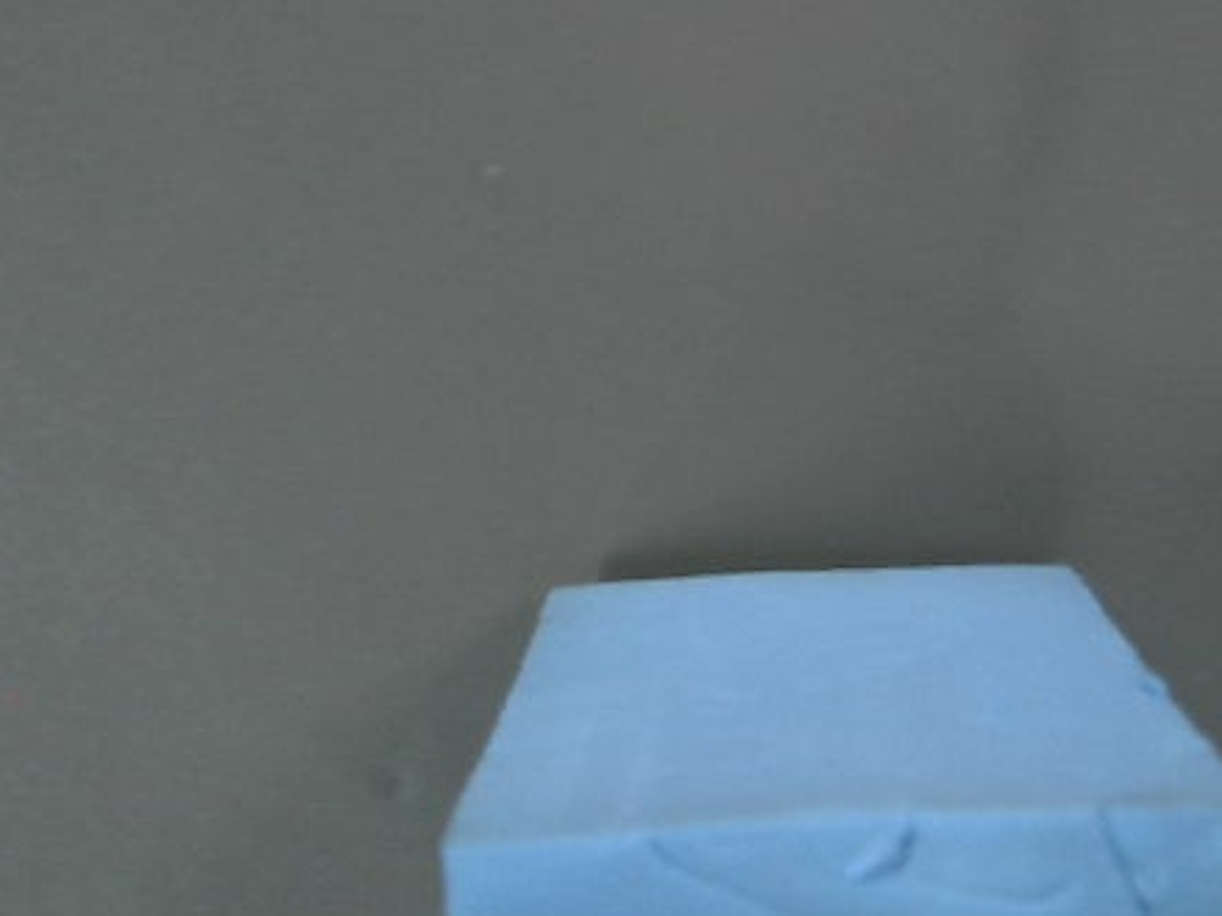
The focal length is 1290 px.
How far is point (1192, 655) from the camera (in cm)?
16.5
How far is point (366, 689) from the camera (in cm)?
16.8
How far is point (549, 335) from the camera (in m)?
0.163
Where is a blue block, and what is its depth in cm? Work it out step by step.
Pixel: (928, 750)
Opposite edges: (485, 748), (1212, 748)
Span in the image = 1212 - 485 = 727 px
True span ≈ 6.3 cm
Depth = focal length × true span / span in the image = 1290 × 6.3 / 727 = 11.2 cm
